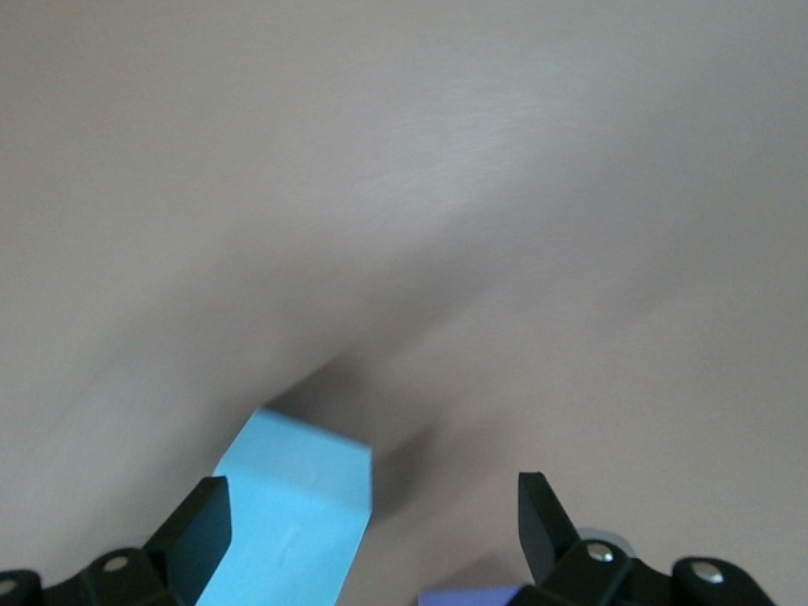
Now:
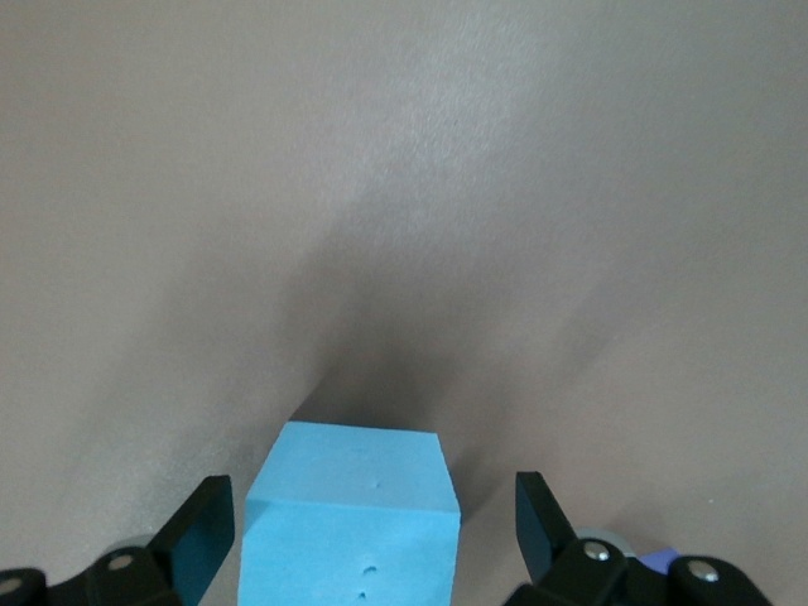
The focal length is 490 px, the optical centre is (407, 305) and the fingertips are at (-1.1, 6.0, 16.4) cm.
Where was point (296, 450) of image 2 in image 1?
[258, 437]
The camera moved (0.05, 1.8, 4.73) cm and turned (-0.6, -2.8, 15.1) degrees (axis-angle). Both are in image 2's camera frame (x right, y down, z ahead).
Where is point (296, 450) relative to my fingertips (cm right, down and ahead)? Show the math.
Same point in image 1: (258, 437)
Lens distortion: small
Corrected for the turn = (258, 437) rotated by (0.6, 2.8, -15.1) degrees = (322, 461)
Disparity in x = 322 - 296 = 26 px
Pixels from centre = 322 - 407 = -85 px
Depth = (focal length * move right - pixels from centre * move ahead) / disparity = (490 * 0.05 - (-85) * 4.73) / 26 = (24.5 - (-402.05)) / 26 = 426.55 / 26 = 16.4 cm
Right of the camera = (x - centre x) * depth / focal length = (296 - 407) * 16.4 / 490 = -3.7 cm
Down from the camera = (y - centre y) * depth / focal length = (450 - 305) * 16.4 / 490 = 4.9 cm
From the fingertips = (right, down, depth) - fingertips = (-3.7, 4.9, 16.4) - (-1.1, 6.0, 16.4) = (-2.6, -1.1, 0.0) cm
Is that point where the fingertips would close? maybe
